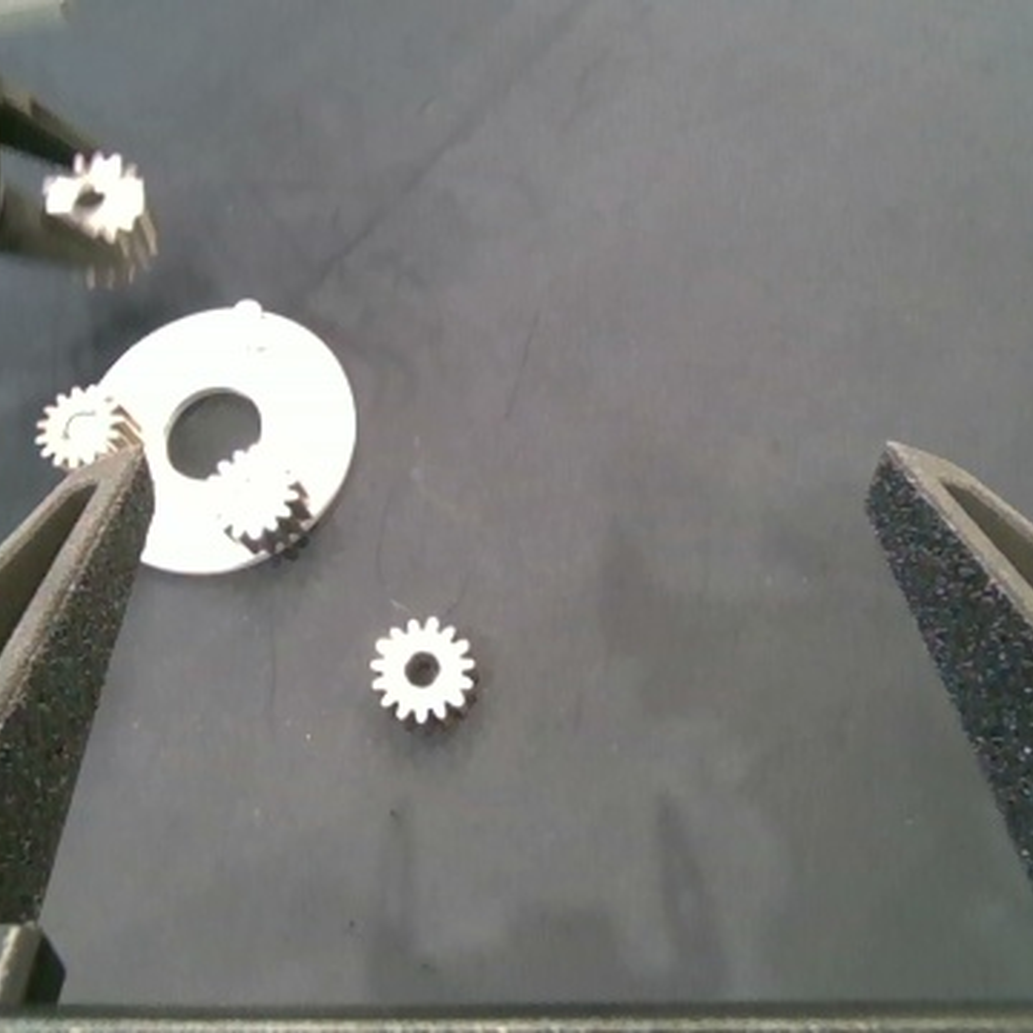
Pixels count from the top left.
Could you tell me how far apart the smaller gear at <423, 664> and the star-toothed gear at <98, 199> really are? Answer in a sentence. That's roughly 10.3 inches.
